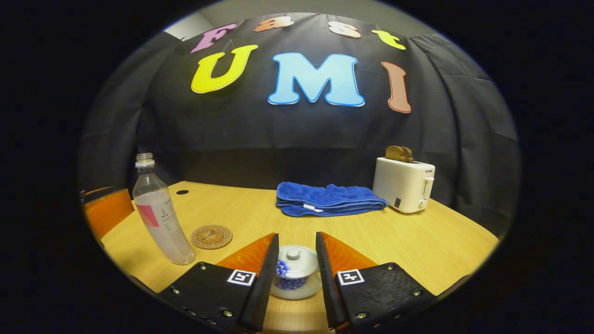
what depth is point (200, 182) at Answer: 24.1 in or so.
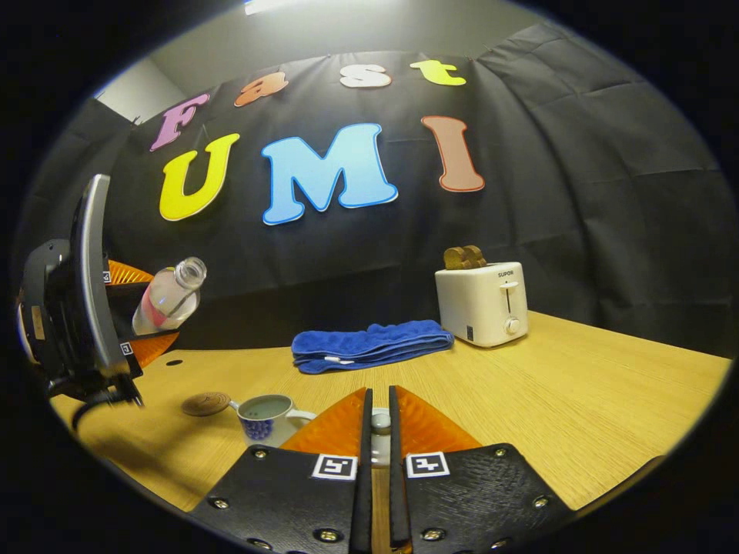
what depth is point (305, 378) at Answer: 15.8 in or so.
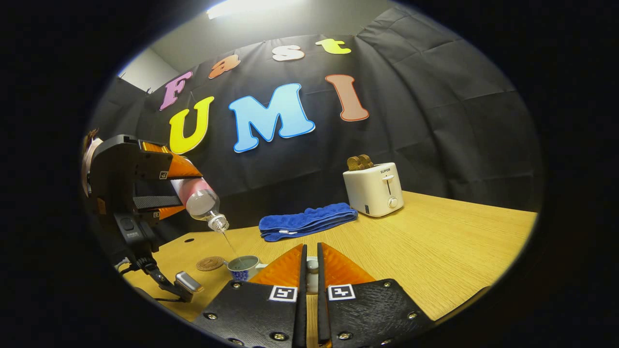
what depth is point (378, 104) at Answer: 26.1 in or so.
